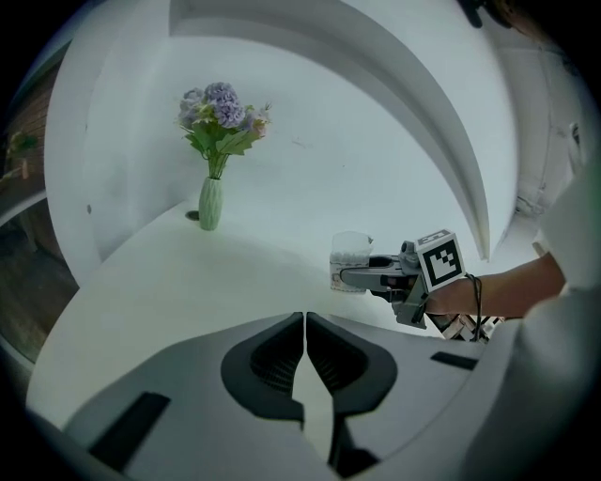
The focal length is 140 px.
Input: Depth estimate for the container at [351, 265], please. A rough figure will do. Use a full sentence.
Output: Looking through the camera, the container at [351, 265] is about 23 cm away.
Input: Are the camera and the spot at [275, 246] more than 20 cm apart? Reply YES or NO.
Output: YES.
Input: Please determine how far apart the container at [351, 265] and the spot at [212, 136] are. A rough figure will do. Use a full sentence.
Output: distance from the container at [351, 265] to the spot at [212, 136] is roughly 32 cm
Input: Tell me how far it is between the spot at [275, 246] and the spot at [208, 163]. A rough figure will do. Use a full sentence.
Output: Measured in 3D, the distance from the spot at [275, 246] to the spot at [208, 163] is 26 cm.
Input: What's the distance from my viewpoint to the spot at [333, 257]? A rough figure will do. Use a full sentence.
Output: In camera coordinates, the spot at [333, 257] has a depth of 24 cm.
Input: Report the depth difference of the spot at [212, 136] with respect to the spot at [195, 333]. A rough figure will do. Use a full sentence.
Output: The depth offset of the spot at [212, 136] relative to the spot at [195, 333] is 5 cm.
